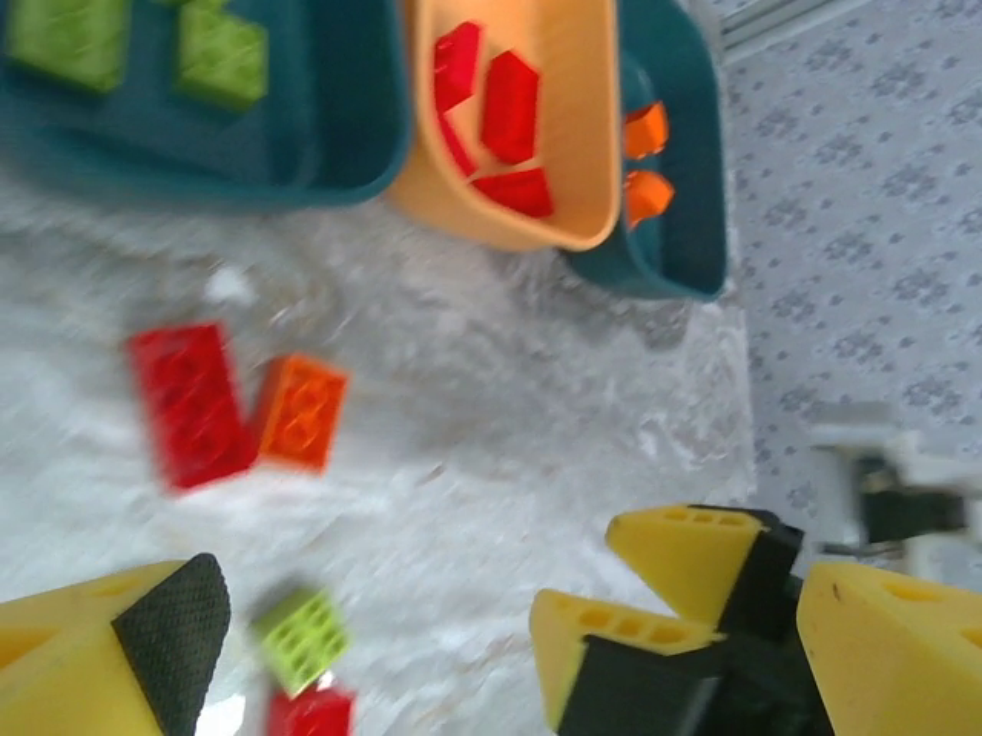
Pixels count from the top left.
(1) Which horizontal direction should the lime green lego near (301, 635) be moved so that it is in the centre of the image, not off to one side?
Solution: right
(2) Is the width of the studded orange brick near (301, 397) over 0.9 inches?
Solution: yes
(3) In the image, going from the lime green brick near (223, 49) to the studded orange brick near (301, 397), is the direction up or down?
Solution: down
